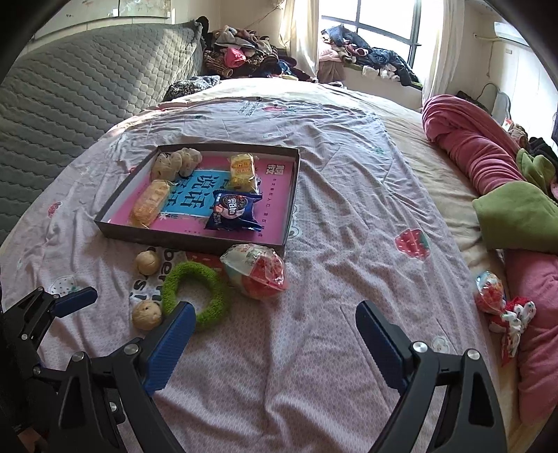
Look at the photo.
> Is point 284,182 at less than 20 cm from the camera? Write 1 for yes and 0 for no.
0
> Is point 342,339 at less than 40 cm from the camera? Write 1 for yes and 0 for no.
1
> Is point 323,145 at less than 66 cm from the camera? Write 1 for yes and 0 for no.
1
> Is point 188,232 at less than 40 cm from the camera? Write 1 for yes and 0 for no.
1
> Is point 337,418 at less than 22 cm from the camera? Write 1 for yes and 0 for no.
1
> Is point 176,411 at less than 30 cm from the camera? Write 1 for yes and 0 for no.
1
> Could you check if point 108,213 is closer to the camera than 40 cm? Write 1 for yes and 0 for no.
1
